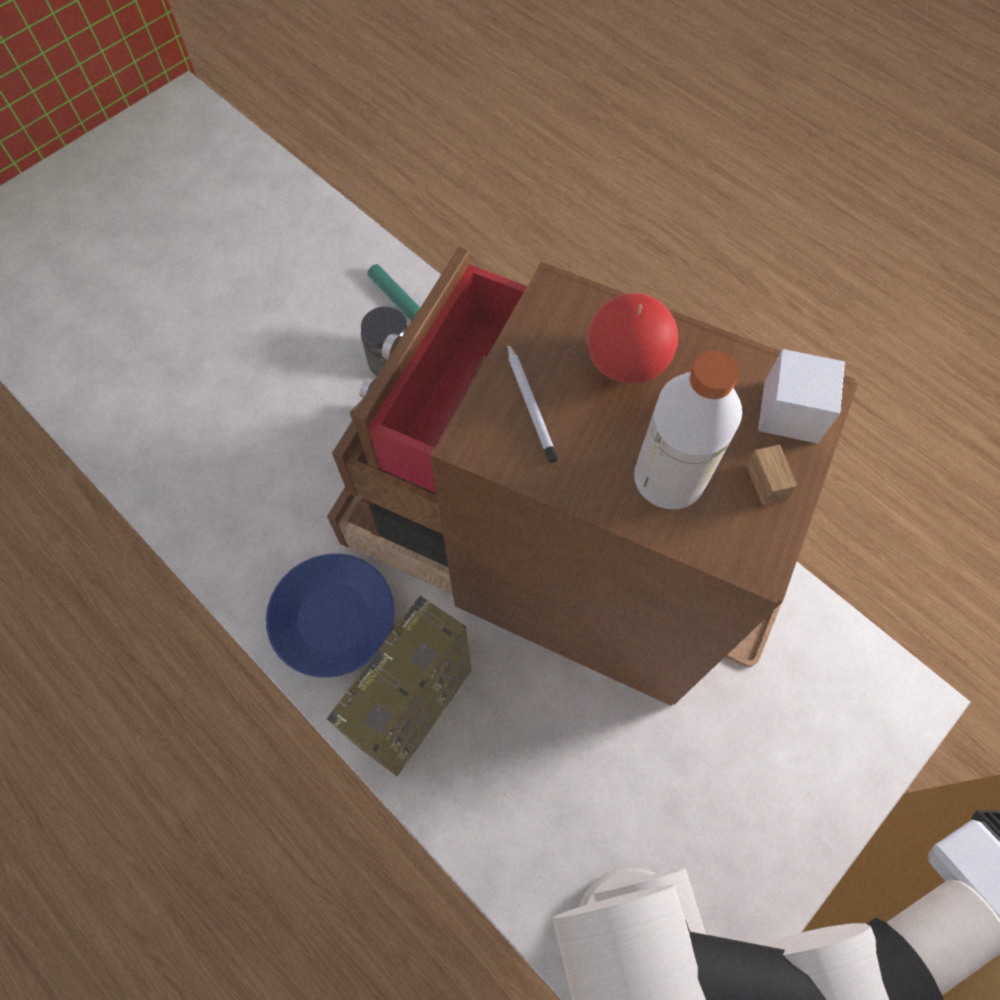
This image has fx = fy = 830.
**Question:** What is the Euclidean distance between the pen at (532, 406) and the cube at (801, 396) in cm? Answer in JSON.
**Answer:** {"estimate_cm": 21.9}

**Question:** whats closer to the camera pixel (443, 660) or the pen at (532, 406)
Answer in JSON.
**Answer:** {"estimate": "pen at (532, 406)"}

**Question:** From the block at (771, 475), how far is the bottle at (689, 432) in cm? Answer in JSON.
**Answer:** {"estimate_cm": 12.6}

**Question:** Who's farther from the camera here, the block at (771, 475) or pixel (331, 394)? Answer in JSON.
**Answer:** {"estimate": "pixel (331, 394)"}

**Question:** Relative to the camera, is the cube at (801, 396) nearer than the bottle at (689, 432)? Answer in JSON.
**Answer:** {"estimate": false}

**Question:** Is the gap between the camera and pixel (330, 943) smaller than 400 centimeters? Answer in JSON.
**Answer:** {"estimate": true}

